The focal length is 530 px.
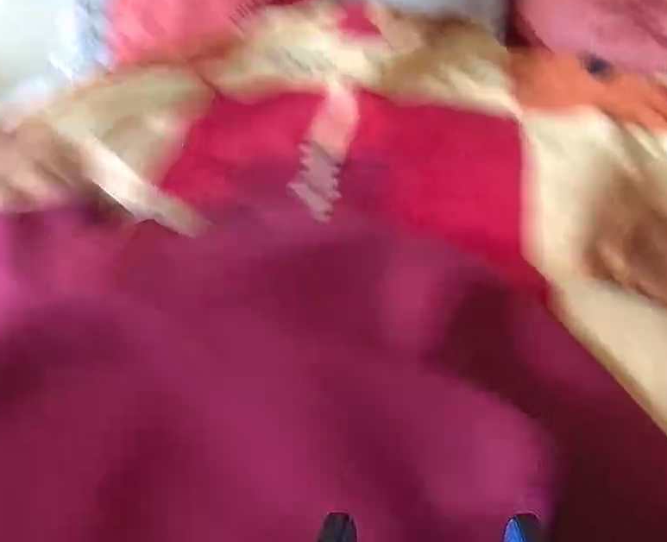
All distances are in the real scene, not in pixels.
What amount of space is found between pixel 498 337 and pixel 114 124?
35.5 cm

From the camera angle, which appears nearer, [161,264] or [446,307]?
[446,307]

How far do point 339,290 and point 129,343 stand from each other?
0.074 meters

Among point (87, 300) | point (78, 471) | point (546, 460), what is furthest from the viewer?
point (87, 300)

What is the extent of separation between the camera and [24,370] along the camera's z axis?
6.91 inches

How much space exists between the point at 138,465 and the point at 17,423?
5.9 centimetres

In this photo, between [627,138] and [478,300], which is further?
[627,138]

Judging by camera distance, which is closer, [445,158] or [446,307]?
[446,307]

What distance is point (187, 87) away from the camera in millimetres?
416

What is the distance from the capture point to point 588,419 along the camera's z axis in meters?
0.149

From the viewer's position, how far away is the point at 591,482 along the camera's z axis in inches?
5.34

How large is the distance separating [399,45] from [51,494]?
1.236ft

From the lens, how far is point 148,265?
0.646 feet

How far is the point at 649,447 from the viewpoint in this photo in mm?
144

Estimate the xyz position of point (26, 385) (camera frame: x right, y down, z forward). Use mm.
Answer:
(-116, 35, 173)

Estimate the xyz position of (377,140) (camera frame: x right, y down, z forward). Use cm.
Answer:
(2.6, -8.4, 33.4)

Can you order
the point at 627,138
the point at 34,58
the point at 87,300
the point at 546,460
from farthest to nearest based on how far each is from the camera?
1. the point at 34,58
2. the point at 627,138
3. the point at 87,300
4. the point at 546,460

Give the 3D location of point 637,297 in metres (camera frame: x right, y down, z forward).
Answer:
(0.123, 0.006, 0.193)

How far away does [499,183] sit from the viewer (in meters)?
0.286

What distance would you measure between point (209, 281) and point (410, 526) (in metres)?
0.108

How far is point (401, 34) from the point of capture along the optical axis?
0.412 meters

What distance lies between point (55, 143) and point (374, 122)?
0.255m

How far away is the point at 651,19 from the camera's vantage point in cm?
54.4
